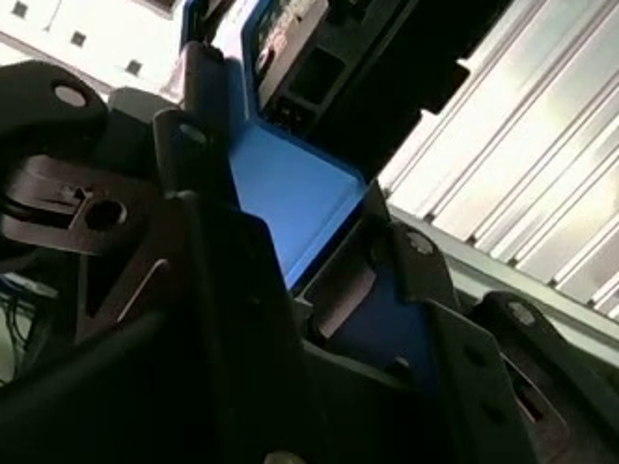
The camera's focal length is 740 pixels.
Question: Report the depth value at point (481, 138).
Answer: About 51.7 centimeters from the camera.

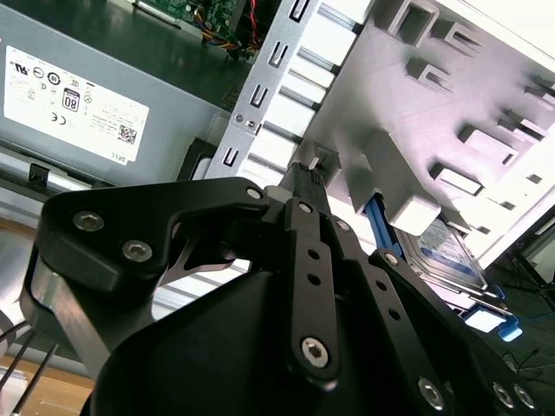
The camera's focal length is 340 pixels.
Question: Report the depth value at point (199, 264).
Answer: About 10.6 centimeters from the camera.

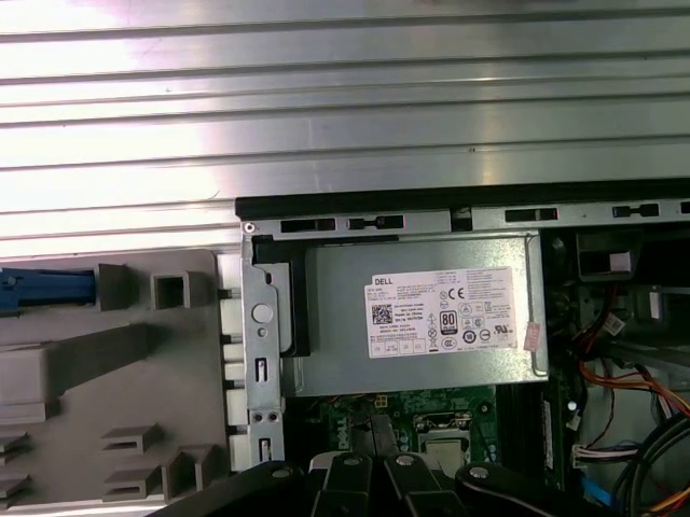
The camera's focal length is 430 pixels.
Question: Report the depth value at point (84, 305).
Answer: About 32.4 centimeters from the camera.

